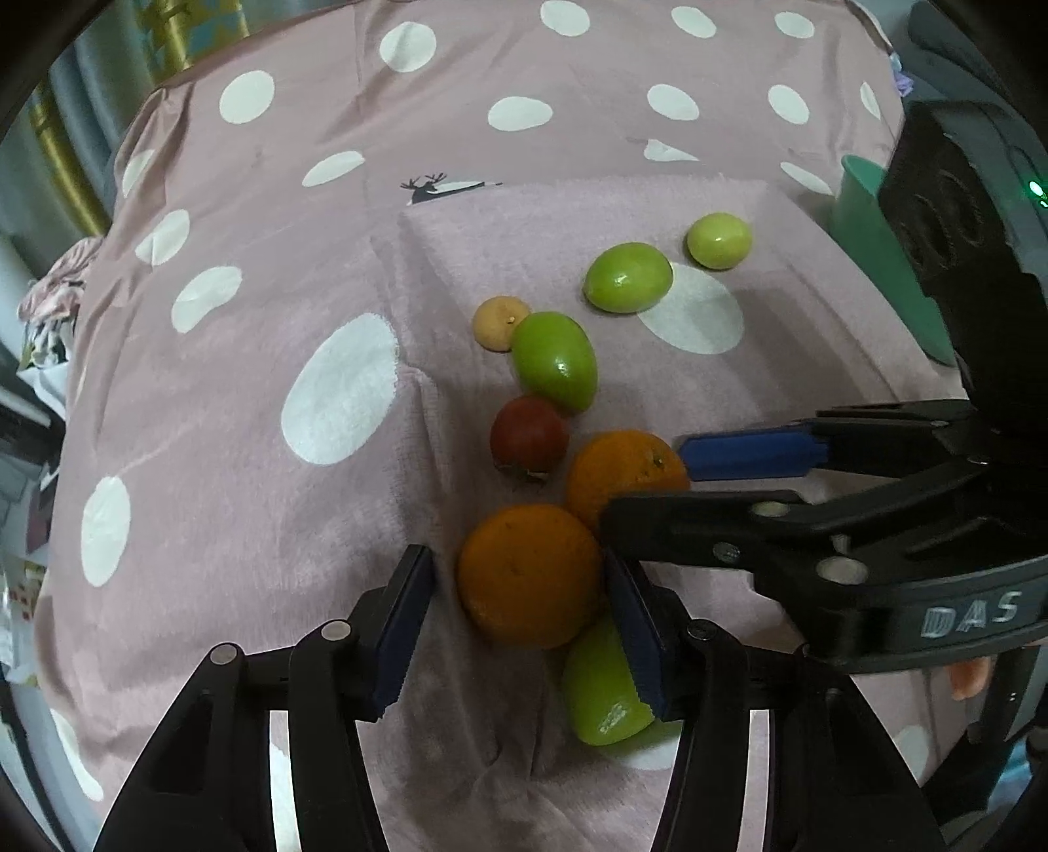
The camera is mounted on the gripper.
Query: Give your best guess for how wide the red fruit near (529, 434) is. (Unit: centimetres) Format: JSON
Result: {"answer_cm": 2.9}
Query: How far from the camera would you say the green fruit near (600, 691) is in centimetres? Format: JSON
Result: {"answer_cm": 9.5}
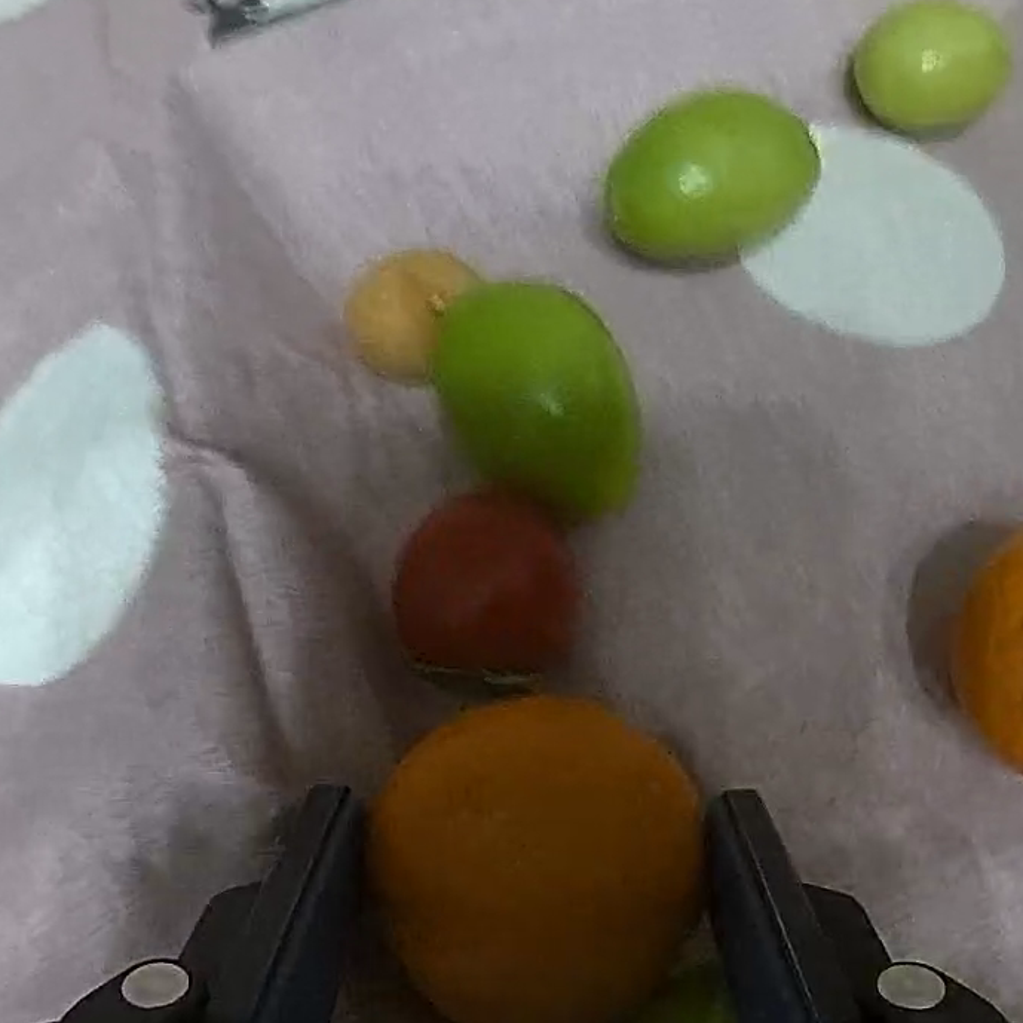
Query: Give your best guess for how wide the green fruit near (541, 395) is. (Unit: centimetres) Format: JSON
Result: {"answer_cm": 3.2}
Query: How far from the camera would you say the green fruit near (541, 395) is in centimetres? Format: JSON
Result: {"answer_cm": 14.5}
